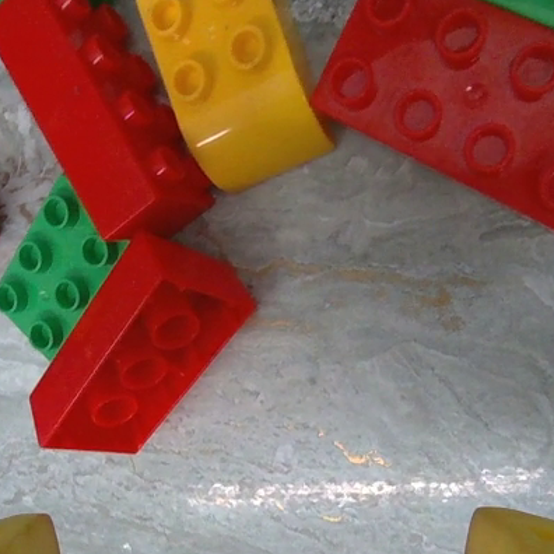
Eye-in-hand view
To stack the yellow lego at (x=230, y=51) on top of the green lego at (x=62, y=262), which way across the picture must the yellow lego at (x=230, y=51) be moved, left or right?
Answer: left
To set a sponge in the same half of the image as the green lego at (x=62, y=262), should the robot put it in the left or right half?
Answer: left
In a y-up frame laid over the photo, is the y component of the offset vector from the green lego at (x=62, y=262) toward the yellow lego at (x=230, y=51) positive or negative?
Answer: positive
